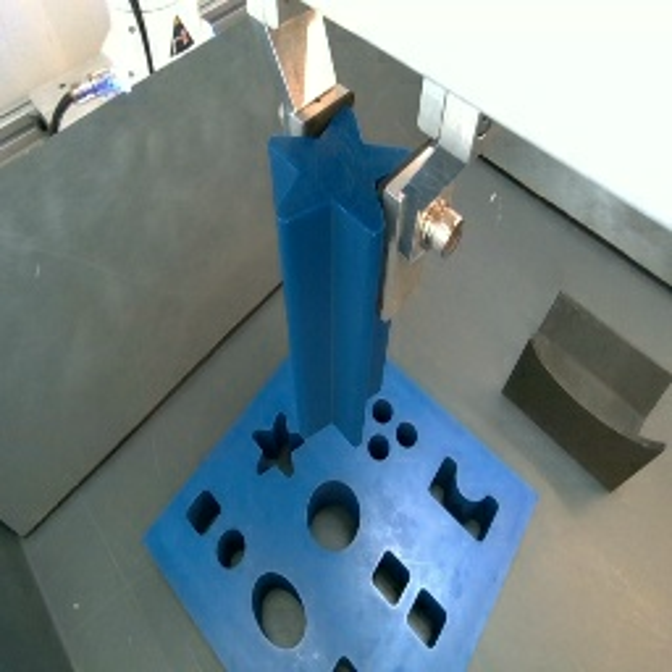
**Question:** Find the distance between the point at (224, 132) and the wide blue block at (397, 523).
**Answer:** 34.6cm.

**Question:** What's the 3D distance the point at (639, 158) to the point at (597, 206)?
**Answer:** 59.8cm.

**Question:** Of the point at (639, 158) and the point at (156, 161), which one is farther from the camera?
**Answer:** The point at (156, 161).

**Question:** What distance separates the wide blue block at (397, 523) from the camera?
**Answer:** 33.0cm.

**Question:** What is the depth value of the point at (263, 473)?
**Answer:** 36.7cm.

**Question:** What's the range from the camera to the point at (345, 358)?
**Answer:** 14.8cm.

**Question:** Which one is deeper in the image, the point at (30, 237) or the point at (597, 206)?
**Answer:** The point at (597, 206).

